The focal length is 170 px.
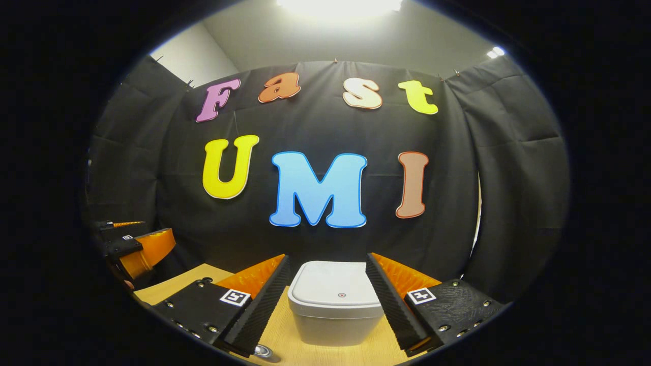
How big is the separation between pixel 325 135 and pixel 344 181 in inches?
8.23

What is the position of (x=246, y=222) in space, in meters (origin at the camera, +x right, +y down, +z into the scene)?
(-0.309, 0.152, 0.554)

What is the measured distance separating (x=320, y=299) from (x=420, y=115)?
2.738 ft

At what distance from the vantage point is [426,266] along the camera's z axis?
57.7cm

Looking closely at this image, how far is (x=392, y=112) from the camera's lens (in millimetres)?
592

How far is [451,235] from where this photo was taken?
1.733 ft

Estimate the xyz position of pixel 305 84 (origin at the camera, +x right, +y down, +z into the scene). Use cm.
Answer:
(-9.8, -54.5, 60.1)

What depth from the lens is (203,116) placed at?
578mm

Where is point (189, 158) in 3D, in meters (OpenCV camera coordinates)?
(-0.660, -0.162, 0.559)

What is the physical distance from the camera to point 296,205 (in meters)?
0.55

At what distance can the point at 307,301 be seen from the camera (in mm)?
222

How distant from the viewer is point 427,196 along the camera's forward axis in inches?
22.76

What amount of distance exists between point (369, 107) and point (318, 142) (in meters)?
0.29

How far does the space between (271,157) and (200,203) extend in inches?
16.15

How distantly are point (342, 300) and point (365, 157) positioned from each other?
1.660 feet

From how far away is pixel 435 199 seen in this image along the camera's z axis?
1.896 ft

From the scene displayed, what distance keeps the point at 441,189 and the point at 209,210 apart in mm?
998

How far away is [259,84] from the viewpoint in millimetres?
604

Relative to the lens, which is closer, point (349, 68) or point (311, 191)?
point (311, 191)
